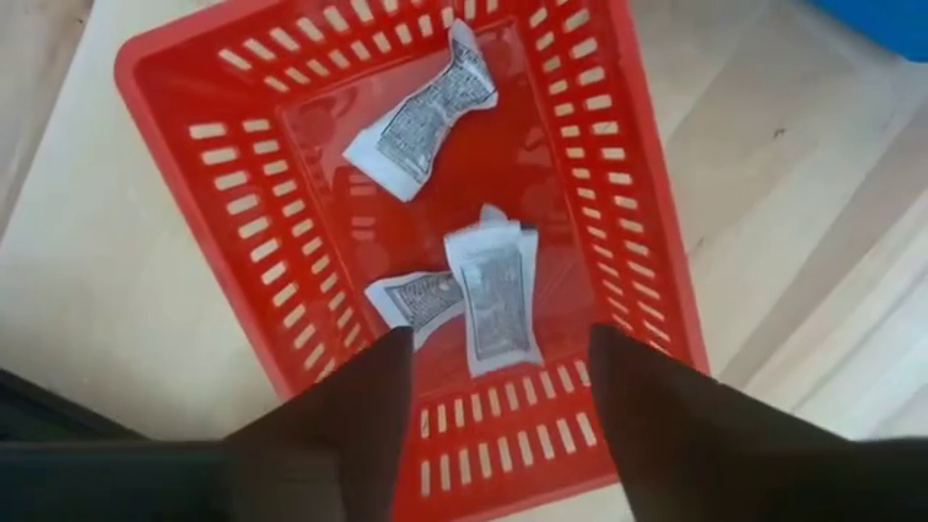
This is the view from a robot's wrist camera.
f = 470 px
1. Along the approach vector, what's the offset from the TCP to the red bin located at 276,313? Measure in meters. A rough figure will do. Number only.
0.03
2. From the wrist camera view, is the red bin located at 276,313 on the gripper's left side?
yes
